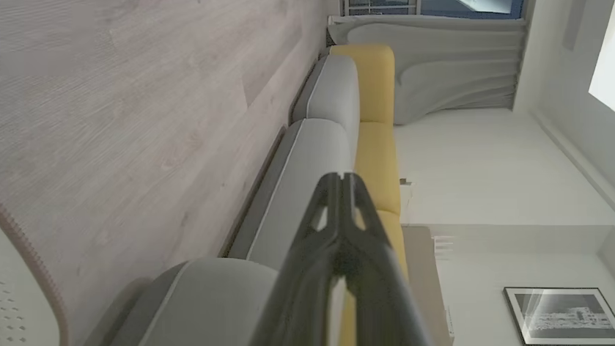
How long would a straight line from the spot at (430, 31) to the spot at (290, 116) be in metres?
Around 2.11 meters.

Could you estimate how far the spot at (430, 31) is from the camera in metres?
Around 3.37 meters.

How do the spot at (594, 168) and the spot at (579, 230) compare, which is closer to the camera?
The spot at (579, 230).

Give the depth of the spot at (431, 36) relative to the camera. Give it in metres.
Around 3.39 meters.

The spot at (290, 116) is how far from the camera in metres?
Around 2.11 meters.

